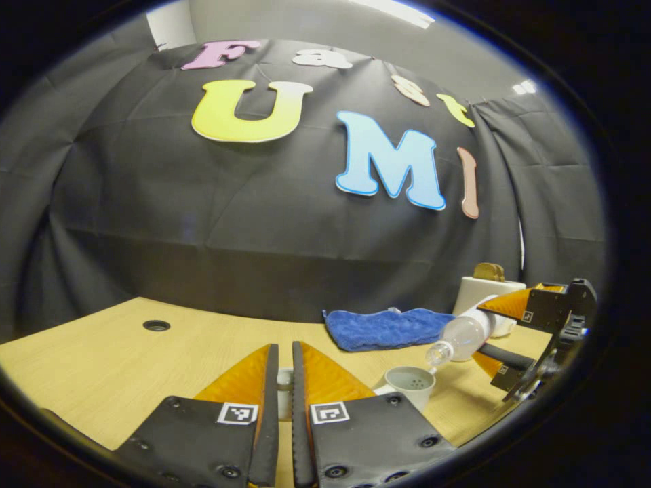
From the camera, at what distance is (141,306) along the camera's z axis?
14.08 inches

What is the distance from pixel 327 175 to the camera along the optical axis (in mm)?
552

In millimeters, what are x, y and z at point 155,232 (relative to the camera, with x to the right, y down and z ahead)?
(-406, -36, 406)

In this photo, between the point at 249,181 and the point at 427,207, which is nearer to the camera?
the point at 249,181

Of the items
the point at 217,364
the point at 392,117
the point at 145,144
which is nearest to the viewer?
the point at 217,364

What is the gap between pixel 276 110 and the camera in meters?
0.498

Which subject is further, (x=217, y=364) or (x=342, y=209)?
(x=342, y=209)

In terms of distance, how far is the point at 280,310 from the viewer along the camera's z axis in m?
0.512

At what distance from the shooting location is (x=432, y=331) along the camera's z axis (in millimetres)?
452

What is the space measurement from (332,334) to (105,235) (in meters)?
0.666

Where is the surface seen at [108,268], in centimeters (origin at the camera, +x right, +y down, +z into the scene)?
(-59.3, 7.5, 36.9)

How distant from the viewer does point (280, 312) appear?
513mm

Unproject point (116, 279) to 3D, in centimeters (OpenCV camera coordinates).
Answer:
(-56.4, 11.2, 38.1)

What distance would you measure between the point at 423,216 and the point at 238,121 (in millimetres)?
613

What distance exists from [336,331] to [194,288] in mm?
355

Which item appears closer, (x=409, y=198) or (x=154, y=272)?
(x=154, y=272)

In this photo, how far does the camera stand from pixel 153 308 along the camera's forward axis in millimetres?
371

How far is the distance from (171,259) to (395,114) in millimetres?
878

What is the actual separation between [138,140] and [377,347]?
0.846 metres

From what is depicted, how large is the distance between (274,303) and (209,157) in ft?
1.482

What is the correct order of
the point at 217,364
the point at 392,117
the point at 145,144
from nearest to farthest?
the point at 217,364, the point at 145,144, the point at 392,117

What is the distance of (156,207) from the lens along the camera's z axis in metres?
0.404

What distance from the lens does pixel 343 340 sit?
38.7 cm
